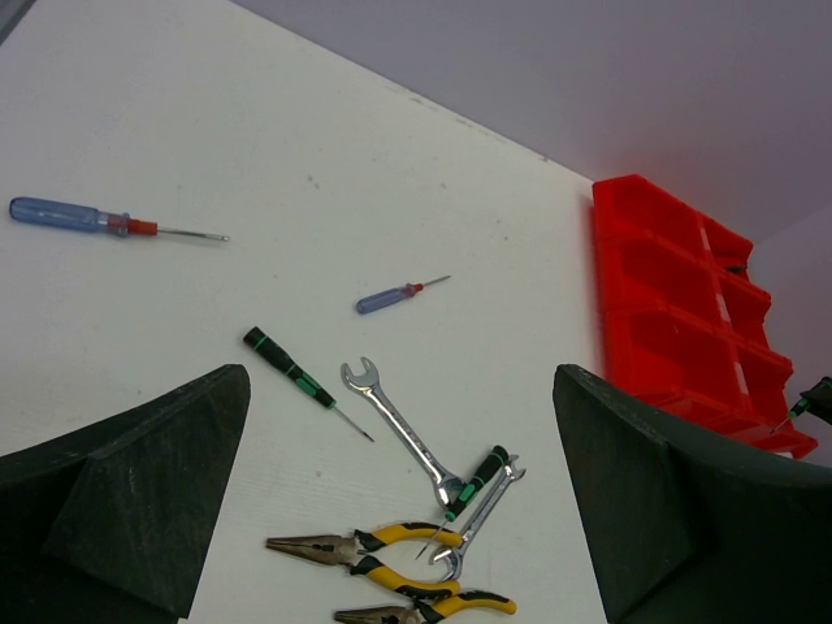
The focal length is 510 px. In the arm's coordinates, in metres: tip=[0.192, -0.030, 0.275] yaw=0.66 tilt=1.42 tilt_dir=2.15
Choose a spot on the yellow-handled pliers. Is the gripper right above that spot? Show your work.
Yellow-handled pliers: at (321, 549)
Spot straight below the gripper: (235, 513)
Gap right in the image ~ 0.068 m
Gap up in the image ~ -0.022 m
Image right, in the arm's axes = (cos(yaw), sin(yaw)) = (cos(0.66), sin(0.66)) = (0.790, 0.613)
Image up, in the arm's axes = (-sin(yaw), cos(yaw)) = (-0.613, 0.790)
Move = gap right * image right + gap up * image up = 0.068 * (0.790, 0.613) + (-0.022) * (-0.613, 0.790) = (0.067, 0.024) m
Target = tip + move = (0.192, -0.030) + (0.067, 0.024) = (0.259, -0.006) m
Length of the move = sqrt(0.067**2 + 0.024**2) = 0.071 m
Lined up (within 0.02 m)? 0.071 >= 0.02, so no
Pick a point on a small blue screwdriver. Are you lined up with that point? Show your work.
Small blue screwdriver: at (394, 295)
Spot straight below the gripper: (235, 513)
Gap right in the image ~ 0.123 m
Gap up in the image ~ 0.224 m
Image right, in the arm's axes = (cos(yaw), sin(yaw)) = (cos(0.66), sin(0.66)) = (0.790, 0.613)
Image up, in the arm's axes = (-sin(yaw), cos(yaw)) = (-0.613, 0.790)
Move = gap right * image right + gap up * image up = 0.123 * (0.790, 0.613) + 0.224 * (-0.613, 0.790) = (-0.040, 0.252) m
Target = tip + move = (0.192, -0.030) + (-0.040, 0.252) = (0.152, 0.222) m
Length of the move = sqrt((-0.040)**2 + 0.252**2) = 0.255 m
Lined up (within 0.02 m)? 0.255 >= 0.02, so no
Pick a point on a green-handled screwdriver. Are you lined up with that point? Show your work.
Green-handled screwdriver: at (255, 338)
Spot straight below the gripper: (235, 513)
Gap right in the image ~ -0.009 m (measured parallel to the ground, though from here the point appears right of the landing spot)
Gap up in the image ~ 0.140 m
Image right, in the arm's axes = (cos(yaw), sin(yaw)) = (cos(0.66), sin(0.66)) = (0.790, 0.613)
Image up, in the arm's axes = (-sin(yaw), cos(yaw)) = (-0.613, 0.790)
Move = gap right * image right + gap up * image up = -0.009 * (0.790, 0.613) + 0.140 * (-0.613, 0.790) = (-0.093, 0.105) m
Target = tip + move = (0.192, -0.030) + (-0.093, 0.105) = (0.099, 0.075) m
Length of the move = sqrt((-0.093)**2 + 0.105**2) = 0.140 m
Lined up (within 0.02 m)? 0.140 >= 0.02, so no
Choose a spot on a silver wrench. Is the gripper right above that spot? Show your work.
Silver wrench: at (365, 384)
Spot straight below the gripper: (235, 513)
Gap right in the image ~ 0.099 m
Gap up in the image ~ 0.122 m
Image right, in the arm's axes = (cos(yaw), sin(yaw)) = (cos(0.66), sin(0.66)) = (0.790, 0.613)
Image up, in the arm's axes = (-sin(yaw), cos(yaw)) = (-0.613, 0.790)
Move = gap right * image right + gap up * image up = 0.099 * (0.790, 0.613) + 0.122 * (-0.613, 0.790) = (0.003, 0.157) m
Target = tip + move = (0.192, -0.030) + (0.003, 0.157) = (0.195, 0.127) m
Length of the move = sqrt(0.003**2 + 0.157**2) = 0.157 m
Lined up (within 0.02 m)? 0.157 >= 0.02, so no
